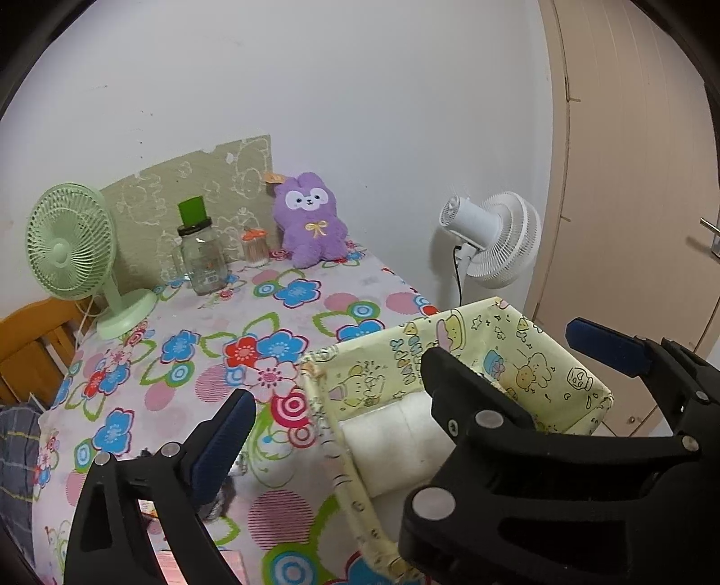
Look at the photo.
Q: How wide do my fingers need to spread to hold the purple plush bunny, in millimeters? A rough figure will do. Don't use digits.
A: one hundred eighteen millimetres
